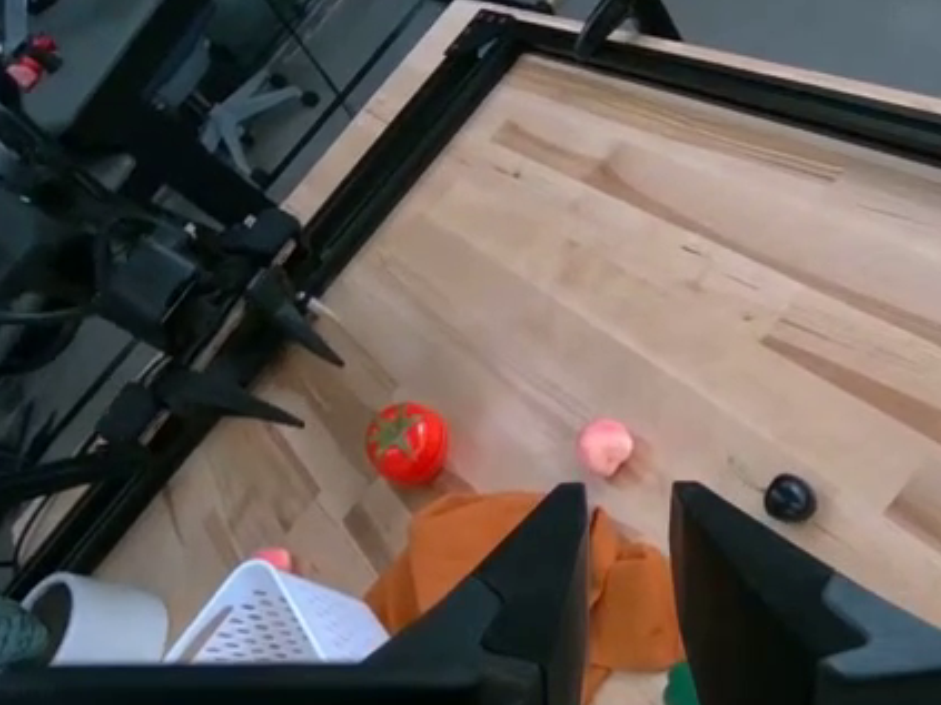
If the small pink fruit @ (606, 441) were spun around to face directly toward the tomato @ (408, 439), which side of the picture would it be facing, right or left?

Left.

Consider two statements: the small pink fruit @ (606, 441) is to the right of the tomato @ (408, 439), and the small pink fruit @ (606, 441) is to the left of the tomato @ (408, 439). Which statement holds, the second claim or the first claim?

The first claim.

